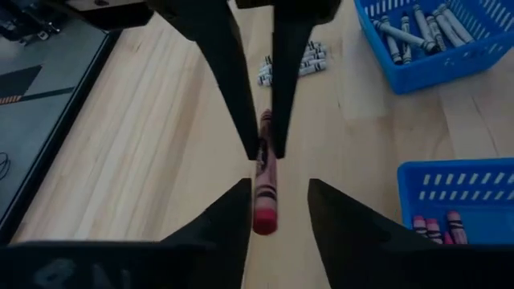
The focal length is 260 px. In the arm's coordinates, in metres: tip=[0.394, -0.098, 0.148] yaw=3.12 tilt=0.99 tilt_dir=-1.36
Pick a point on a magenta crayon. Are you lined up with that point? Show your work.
Magenta crayon: at (265, 204)
Going straight down, the gripper lands at: (282, 192)
Error right in the picture ~ 0.000 m
Error up in the picture ~ -0.015 m
Picture right, in the arm's axes = (cos(yaw), sin(yaw)) = (cos(3.12), sin(3.12)) = (-1.000, 0.022)
Picture up, in the arm's axes = (-sin(yaw), cos(yaw)) = (-0.022, -1.000)
Move = error right * picture right + error up * picture up = 0.000 * (-1.000, 0.022) + (-0.015) * (-0.022, -1.000) = (0.000, 0.015) m
New position = tip + move = (0.394, -0.098) + (0.000, 0.015) = (0.394, -0.083) m
Distance to move = sqrt(0.000**2 + 0.015**2) = 0.015 m
Lined up (within 0.02 m)? 0.015 < 0.02, so yes
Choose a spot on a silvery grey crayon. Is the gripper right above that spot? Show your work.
Silvery grey crayon: at (391, 42)
Going straight down, the gripper lands at: (282, 192)
Error right in the picture ~ 0.107 m
Error up in the picture ~ 0.216 m
Picture right, in the arm's axes = (cos(yaw), sin(yaw)) = (cos(3.12), sin(3.12)) = (-1.000, 0.022)
Picture up, in the arm's axes = (-sin(yaw), cos(yaw)) = (-0.022, -1.000)
Move = error right * picture right + error up * picture up = 0.107 * (-1.000, 0.022) + 0.216 * (-0.022, -1.000) = (-0.112, -0.214) m
New position = tip + move = (0.394, -0.098) + (-0.112, -0.214) = (0.282, -0.312) m
Distance to move = sqrt((-0.112)**2 + (-0.214)**2) = 0.242 m
Lined up (within 0.02 m)? 0.242 >= 0.02, so no
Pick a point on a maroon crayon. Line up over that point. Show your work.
Maroon crayon: at (434, 231)
Going straight down, the gripper lands at: (282, 192)
Error right in the picture ~ 0.085 m
Error up in the picture ~ 0.012 m (as if seen from straight overhead; perspective puts the point's pixel below the landing spot)
Picture right, in the arm's axes = (cos(yaw), sin(yaw)) = (cos(3.12), sin(3.12)) = (-1.000, 0.022)
Picture up, in the arm's axes = (-sin(yaw), cos(yaw)) = (-0.022, -1.000)
Move = error right * picture right + error up * picture up = 0.085 * (-1.000, 0.022) + 0.012 * (-0.022, -1.000) = (-0.085, -0.010) m
New position = tip + move = (0.394, -0.098) + (-0.085, -0.010) = (0.309, -0.108) m
Distance to move = sqrt((-0.085)**2 + (-0.010)**2) = 0.086 m
Lined up before the move (within 0.02 m)? 0.086 >= 0.02, so no
